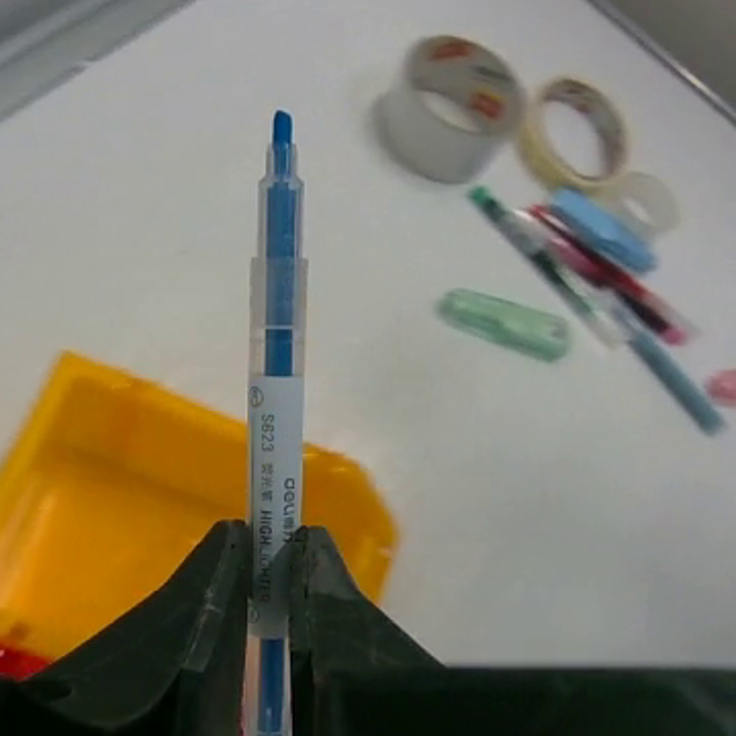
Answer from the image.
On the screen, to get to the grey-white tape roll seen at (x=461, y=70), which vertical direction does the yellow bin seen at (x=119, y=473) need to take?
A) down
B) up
B
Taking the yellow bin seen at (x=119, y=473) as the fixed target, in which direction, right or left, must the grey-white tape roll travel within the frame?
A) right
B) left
B
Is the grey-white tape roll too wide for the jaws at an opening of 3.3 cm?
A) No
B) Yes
B
